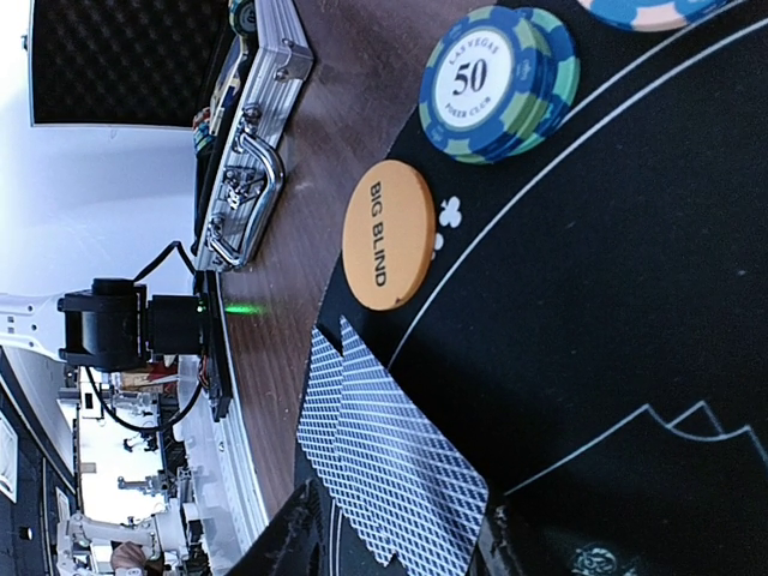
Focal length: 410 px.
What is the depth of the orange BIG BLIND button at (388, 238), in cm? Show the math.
Physical span ≈ 4.7 cm
Edge pixels: (379, 310), (398, 161)
Apparent span = sqrt((398 - 379)^2 + (310 - 161)^2) = 150 px
Depth = focal length * physical span / apparent span = 410 * 4.7 / 150 = 12.8 cm
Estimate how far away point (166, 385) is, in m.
0.796
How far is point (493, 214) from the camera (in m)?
0.096
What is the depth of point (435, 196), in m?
0.114
